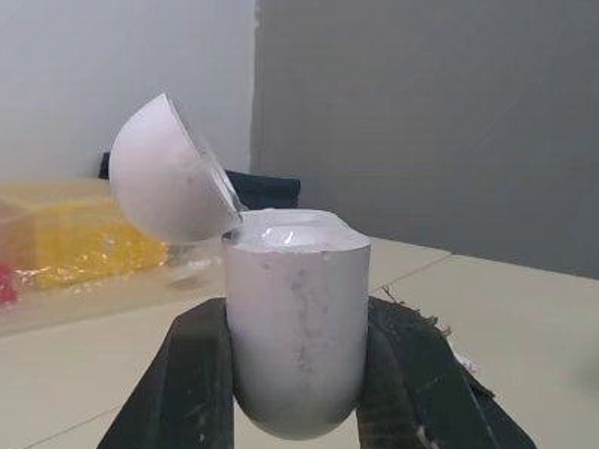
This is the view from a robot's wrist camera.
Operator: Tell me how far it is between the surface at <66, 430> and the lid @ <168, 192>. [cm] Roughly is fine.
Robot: 23cm
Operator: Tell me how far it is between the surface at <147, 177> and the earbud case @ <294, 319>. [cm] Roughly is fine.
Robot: 3cm
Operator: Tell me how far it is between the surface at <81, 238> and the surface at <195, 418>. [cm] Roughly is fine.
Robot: 48cm
